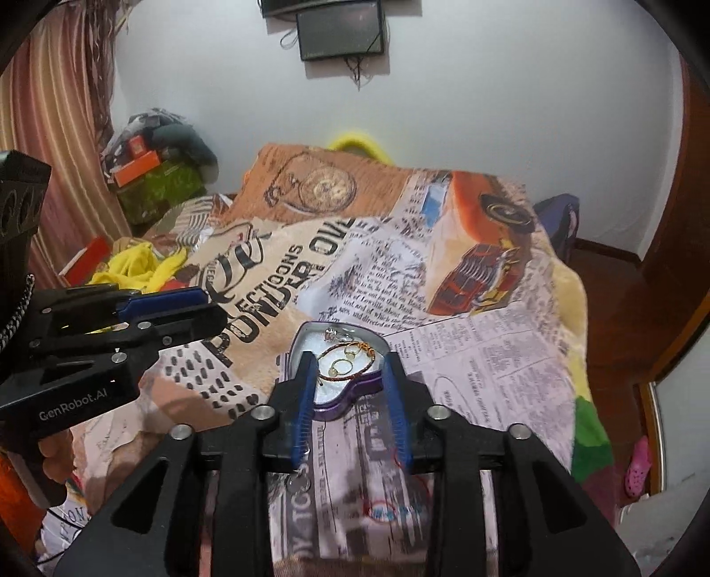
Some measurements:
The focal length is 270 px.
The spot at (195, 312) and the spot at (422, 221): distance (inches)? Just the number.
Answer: 20.3
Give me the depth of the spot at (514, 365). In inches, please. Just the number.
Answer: 9.7
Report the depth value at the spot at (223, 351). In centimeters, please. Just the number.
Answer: 26.3
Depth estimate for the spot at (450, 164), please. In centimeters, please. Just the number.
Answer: 122.5
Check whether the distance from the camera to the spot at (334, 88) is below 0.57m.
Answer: No.
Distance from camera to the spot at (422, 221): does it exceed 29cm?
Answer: Yes.
